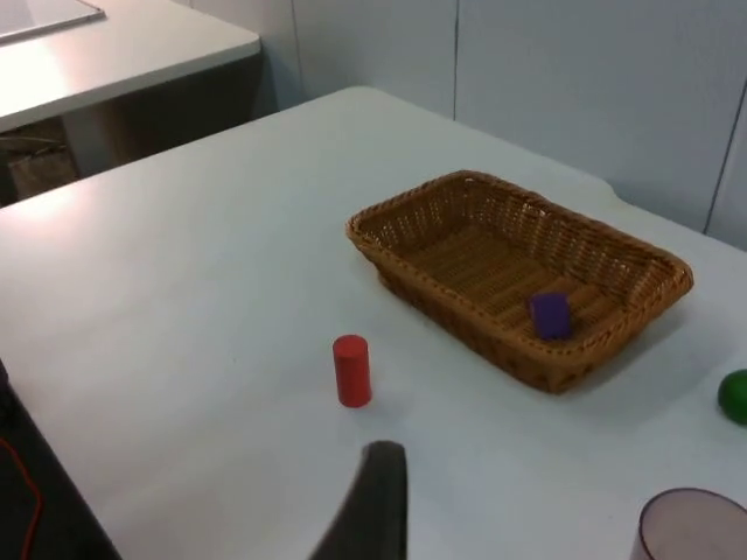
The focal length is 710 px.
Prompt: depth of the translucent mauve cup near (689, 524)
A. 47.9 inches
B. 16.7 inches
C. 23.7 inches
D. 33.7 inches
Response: B.

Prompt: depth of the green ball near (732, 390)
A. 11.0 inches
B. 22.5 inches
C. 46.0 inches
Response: B.

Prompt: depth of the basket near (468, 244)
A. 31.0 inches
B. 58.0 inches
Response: A.

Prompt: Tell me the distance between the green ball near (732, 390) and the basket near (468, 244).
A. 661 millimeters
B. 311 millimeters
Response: B.

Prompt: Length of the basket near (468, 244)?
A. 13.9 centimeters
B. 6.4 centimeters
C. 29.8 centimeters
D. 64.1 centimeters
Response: C.

